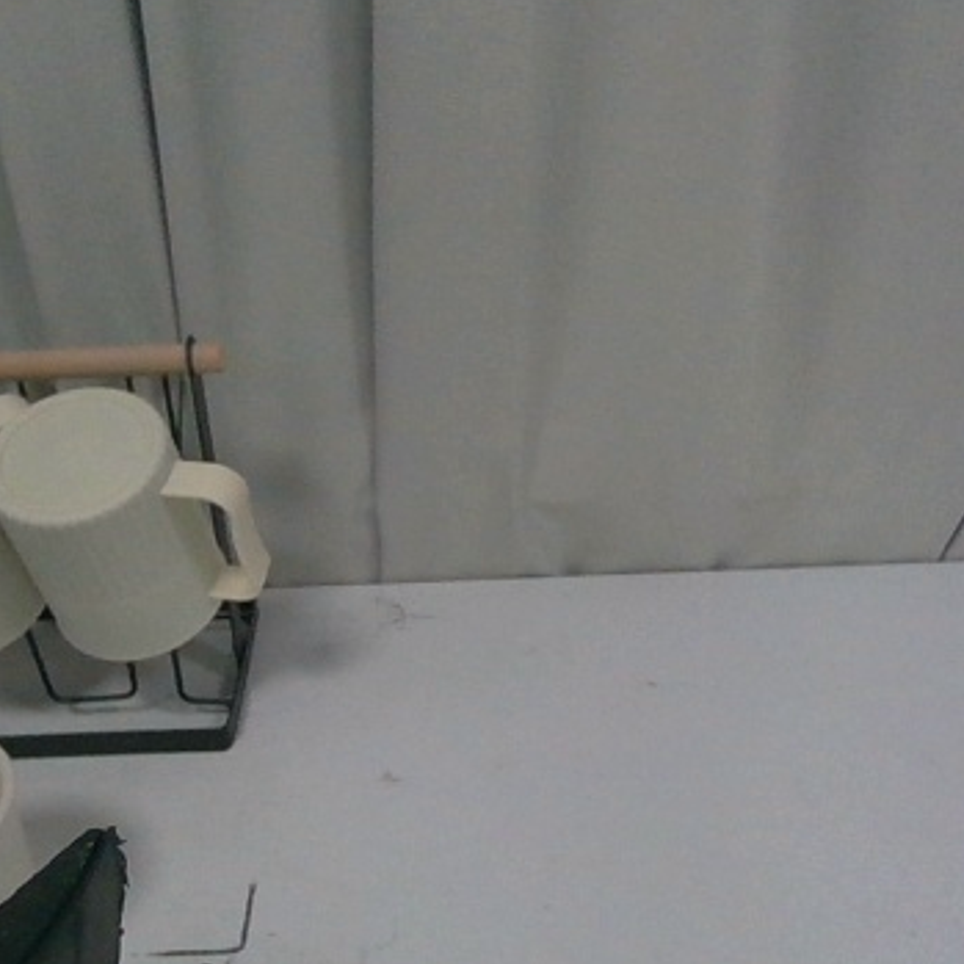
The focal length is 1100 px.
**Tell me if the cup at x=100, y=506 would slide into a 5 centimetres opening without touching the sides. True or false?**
false

